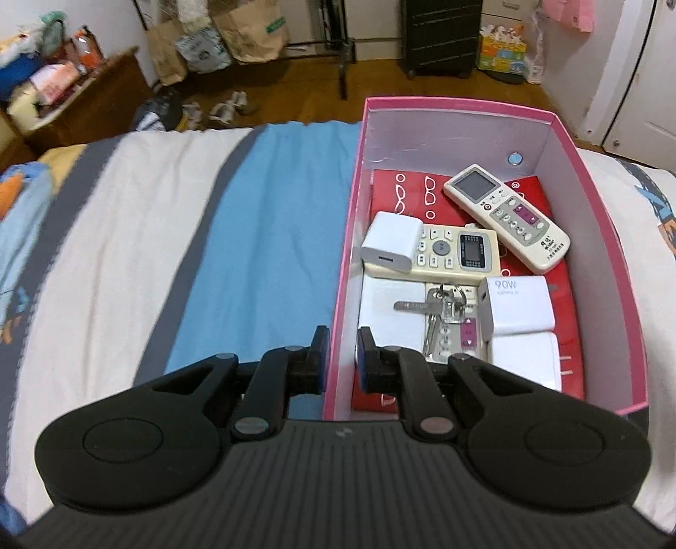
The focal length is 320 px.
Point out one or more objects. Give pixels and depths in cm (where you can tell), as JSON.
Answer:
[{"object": "striped bed", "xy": [190, 236], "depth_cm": 35.5}, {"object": "small white charger", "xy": [393, 243], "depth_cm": 25.5}, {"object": "white remote", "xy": [507, 215], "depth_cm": 27.7}, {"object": "red glasses-print case", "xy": [406, 190]}, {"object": "cream remote", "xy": [456, 253], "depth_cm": 26.8}]

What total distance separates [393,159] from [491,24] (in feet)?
5.07

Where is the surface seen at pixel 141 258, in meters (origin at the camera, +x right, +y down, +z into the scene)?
(-0.254, -0.010, 0.348)

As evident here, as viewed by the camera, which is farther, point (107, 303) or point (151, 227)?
point (151, 227)

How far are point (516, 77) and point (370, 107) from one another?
5.150 feet

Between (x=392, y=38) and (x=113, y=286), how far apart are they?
63.39 inches

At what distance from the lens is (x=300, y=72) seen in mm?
1394

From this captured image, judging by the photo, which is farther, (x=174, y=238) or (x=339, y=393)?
(x=174, y=238)

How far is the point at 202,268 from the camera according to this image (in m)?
0.33

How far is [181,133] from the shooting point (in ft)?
1.62

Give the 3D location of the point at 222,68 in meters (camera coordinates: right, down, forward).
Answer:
(-0.554, -0.926, 1.207)

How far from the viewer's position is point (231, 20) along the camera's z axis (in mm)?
975

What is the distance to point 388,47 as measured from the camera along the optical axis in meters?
1.34

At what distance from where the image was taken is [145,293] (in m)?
0.32

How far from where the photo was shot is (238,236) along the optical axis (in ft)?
1.14

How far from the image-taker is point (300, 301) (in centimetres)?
30.2

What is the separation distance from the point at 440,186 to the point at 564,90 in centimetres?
143.1

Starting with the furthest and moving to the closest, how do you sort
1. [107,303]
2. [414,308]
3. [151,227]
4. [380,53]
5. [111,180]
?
1. [380,53]
2. [111,180]
3. [151,227]
4. [107,303]
5. [414,308]
